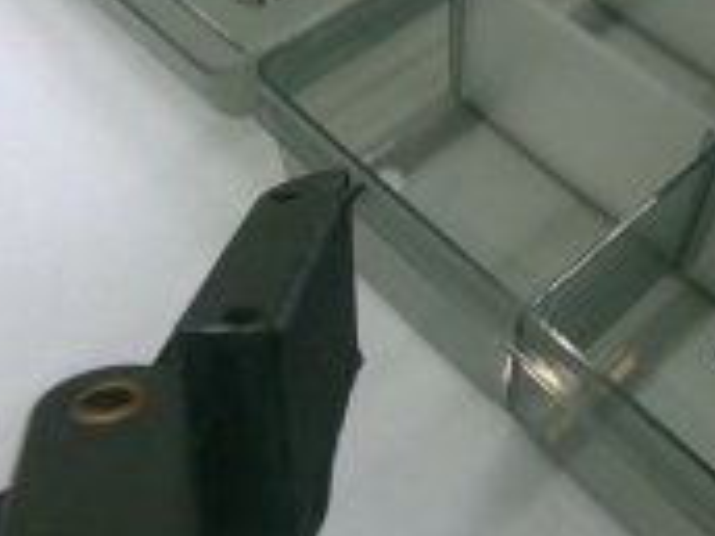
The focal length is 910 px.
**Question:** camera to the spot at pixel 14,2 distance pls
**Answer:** 22.5 centimeters

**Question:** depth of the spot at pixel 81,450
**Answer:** 6.7 centimeters

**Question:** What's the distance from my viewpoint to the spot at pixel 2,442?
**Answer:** 16.5 centimeters

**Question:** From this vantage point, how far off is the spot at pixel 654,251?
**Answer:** 15.1 centimeters

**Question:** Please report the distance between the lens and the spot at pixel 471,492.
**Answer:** 15.4 centimeters

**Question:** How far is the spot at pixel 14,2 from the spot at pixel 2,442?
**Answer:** 11.4 centimeters

